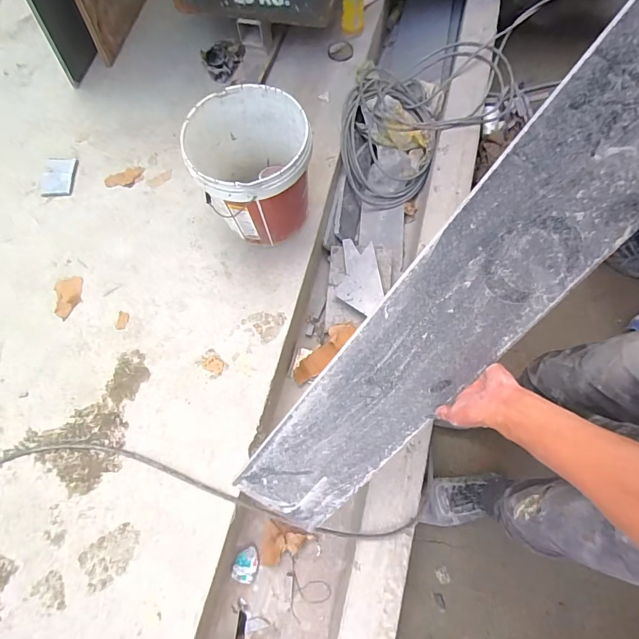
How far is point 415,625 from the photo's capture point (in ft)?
3.355

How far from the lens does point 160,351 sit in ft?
3.734

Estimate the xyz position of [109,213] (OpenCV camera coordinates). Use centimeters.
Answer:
(-69.3, -35.0, 130.5)

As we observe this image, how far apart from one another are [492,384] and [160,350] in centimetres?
92.4

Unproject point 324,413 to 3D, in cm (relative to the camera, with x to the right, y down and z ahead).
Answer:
(0.9, 16.1, 67.4)

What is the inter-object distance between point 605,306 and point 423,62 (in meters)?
1.079

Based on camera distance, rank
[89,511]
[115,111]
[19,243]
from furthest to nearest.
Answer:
1. [115,111]
2. [19,243]
3. [89,511]

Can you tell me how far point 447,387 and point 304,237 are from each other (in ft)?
2.493

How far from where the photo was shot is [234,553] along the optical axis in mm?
1113

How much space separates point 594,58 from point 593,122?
6.4 centimetres

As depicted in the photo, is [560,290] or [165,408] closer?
[560,290]

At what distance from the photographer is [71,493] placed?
1.031 meters

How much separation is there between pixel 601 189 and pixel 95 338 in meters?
1.221

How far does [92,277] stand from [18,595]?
0.846 meters

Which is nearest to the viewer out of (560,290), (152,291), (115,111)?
(560,290)

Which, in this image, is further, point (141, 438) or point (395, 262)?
point (395, 262)

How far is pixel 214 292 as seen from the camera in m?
1.197

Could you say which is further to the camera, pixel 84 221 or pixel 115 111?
pixel 115 111

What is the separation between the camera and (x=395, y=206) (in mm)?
1444

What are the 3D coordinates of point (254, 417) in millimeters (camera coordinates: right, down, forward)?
(-172, 261, 1052)

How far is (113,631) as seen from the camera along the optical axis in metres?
0.926

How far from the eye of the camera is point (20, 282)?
127.4 cm

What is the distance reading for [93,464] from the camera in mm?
1047
